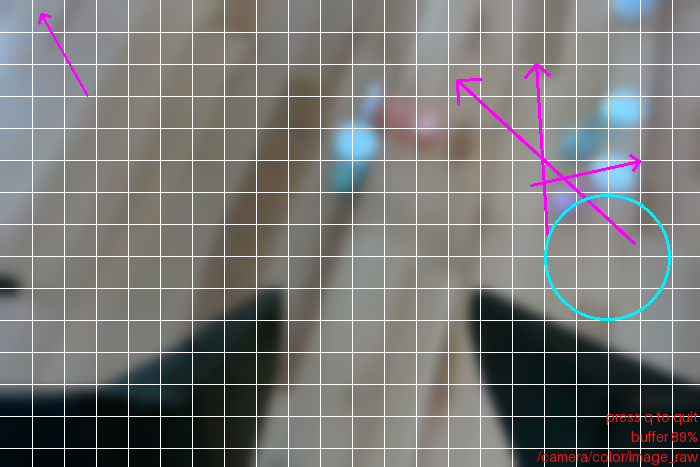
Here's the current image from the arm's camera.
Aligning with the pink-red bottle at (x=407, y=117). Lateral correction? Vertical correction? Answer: 1.5 in right and 1.2 in up should do it.
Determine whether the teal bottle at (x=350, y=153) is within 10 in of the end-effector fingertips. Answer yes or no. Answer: yes
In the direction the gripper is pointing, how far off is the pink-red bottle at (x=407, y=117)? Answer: I'd say 10.2 in.
